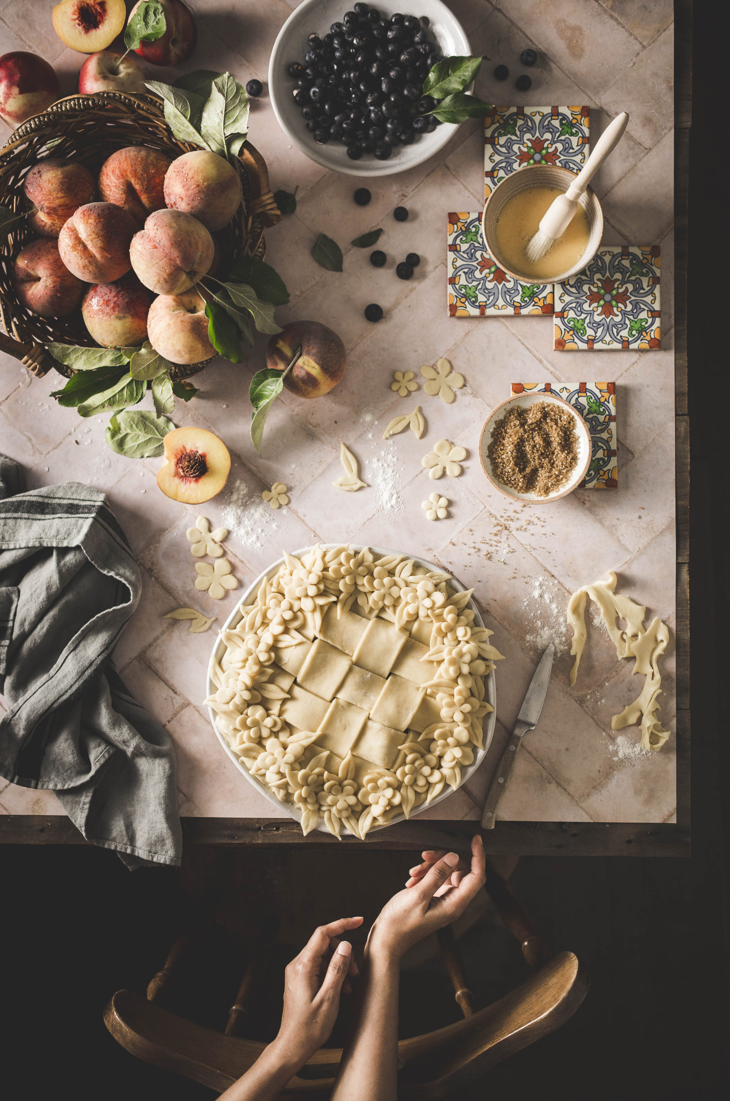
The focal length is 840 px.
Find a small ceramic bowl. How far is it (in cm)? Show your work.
Position in the image: (539, 180)
Edges: (487, 199), (602, 235)
Size in pixels = sqrt((602 - 487)**2 + (235 - 199)**2) = 121 px
Real size ~ 11.4 cm
Depth = focal length * real size / size in pixels = 840 * 11.4 / 121 = 79.1 cm
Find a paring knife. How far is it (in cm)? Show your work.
Position in the image: (516, 735)
Edges: (483, 828), (552, 643)
Size in pixels = sqrt((552 - 483)**2 + (828 - 643)**2) = 197 px
Real size ~ 19.0 cm
Depth = focal length * real size / size in pixels = 840 * 19.0 / 197 = 81.0 cm
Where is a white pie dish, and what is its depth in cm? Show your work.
Position in the image: (258, 783)
Edges: (211, 651), (491, 737)
Size in pixels = sqrt((491 - 211)**2 + (737 - 651)**2) = 293 px
Real size ~ 26.5 cm
Depth = focal length * real size / size in pixels = 840 * 26.5 / 293 = 76.0 cm
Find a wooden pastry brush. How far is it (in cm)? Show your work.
Position in the image: (574, 193)
Edges: (530, 259), (625, 112)
Size in pixels = sqrt((625 - 530)**2 + (259 - 112)**2) = 175 px
Real size ~ 15.7 cm
Depth = focal length * real size / size in pixels = 840 * 15.7 / 175 = 75.4 cm
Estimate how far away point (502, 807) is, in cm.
82.0
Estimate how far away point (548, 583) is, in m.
0.834
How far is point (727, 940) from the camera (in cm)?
102.6
